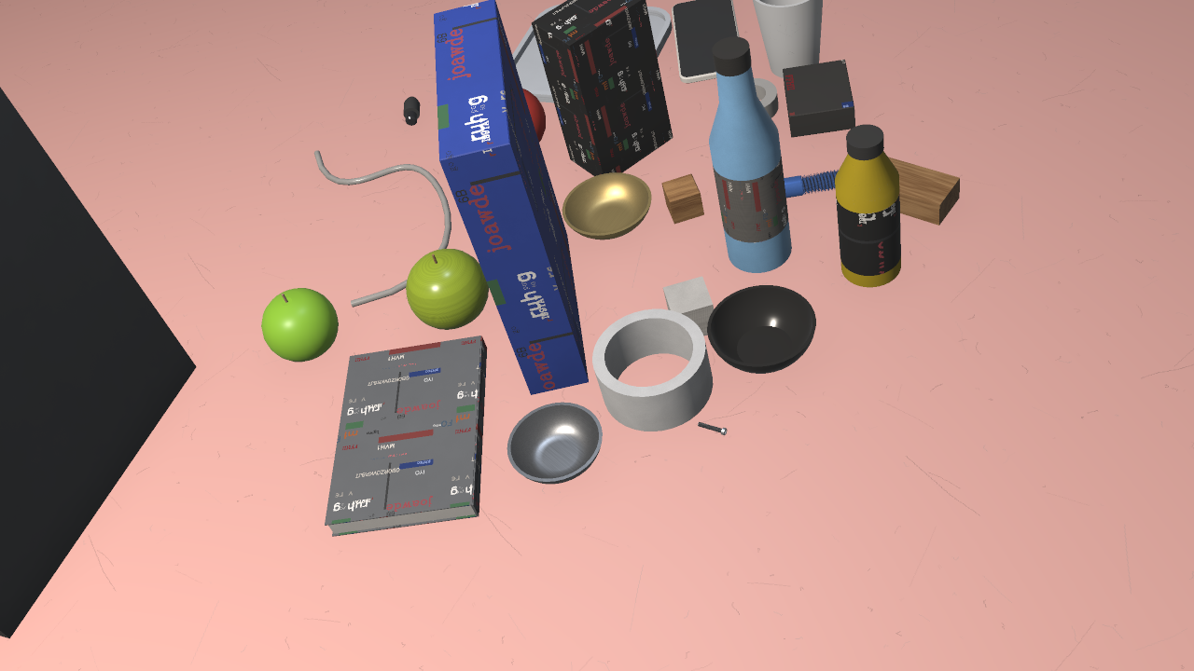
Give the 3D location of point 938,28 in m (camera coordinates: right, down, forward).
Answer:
(0.370, -0.332, 1.300)

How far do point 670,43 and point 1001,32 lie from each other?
0.361 metres

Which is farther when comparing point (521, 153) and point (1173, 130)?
point (1173, 130)

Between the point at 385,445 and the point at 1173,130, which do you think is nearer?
the point at 385,445

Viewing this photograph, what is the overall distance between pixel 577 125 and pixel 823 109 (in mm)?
247

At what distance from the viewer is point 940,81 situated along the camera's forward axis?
124.2 centimetres

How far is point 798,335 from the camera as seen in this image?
41.12 inches

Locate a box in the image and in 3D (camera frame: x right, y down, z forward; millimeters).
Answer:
[604,81], at (8, -246, 1165)

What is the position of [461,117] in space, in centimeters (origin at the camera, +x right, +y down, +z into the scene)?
(-10.1, -16.3, 89.9)

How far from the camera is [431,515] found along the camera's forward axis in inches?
39.30

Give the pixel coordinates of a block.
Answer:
(690, 301)

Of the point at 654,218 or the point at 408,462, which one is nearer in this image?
the point at 408,462

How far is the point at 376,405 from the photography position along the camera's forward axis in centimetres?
107.8

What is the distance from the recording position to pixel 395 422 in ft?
3.477

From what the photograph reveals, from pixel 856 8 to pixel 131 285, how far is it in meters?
0.827

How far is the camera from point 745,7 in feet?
4.586

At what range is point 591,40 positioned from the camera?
112.8 cm

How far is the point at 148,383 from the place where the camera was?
1.127 meters

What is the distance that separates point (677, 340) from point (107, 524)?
1.752ft
